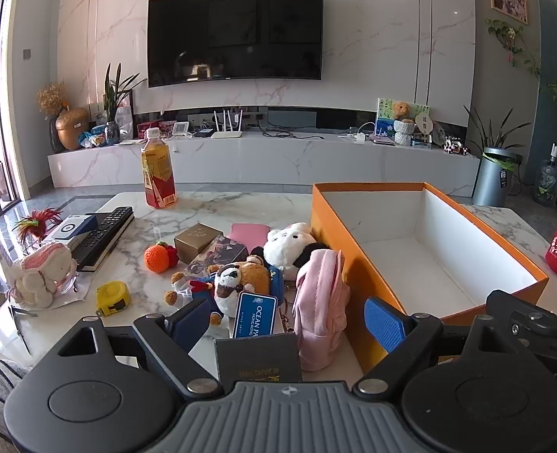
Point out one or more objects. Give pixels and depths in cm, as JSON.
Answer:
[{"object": "empty orange box", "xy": [338, 240], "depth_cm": 32.2}, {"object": "yellow tape measure", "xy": [110, 297], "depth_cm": 33.5}, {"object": "pink plush backpack", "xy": [319, 303], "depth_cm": 23.4}, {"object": "bear keychain", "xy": [237, 279], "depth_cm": 28.6}, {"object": "blue tag", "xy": [255, 314], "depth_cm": 27.3}, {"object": "dark booklet", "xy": [258, 357], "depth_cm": 22.4}]

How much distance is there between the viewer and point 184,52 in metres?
1.612

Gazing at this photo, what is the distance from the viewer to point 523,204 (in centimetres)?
172.4

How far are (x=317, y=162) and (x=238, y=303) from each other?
1.592 metres

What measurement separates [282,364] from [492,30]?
2.561 meters

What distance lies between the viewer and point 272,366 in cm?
22.3

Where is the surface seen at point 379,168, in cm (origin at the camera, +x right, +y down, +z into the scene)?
(64.2, -37.2, 175.1)

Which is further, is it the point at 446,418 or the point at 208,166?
the point at 208,166

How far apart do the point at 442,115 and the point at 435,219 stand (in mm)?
1781

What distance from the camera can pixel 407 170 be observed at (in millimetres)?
1741

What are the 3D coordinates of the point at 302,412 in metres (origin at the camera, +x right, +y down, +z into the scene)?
(0.005, 0.038, 0.051)

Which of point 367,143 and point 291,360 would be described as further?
point 367,143

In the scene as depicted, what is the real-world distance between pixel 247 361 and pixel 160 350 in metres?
0.167

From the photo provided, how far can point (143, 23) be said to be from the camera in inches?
61.22

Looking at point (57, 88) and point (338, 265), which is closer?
point (338, 265)

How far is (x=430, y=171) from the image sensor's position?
1729 millimetres

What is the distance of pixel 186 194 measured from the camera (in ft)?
2.253

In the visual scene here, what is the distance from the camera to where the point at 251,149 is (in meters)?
1.761
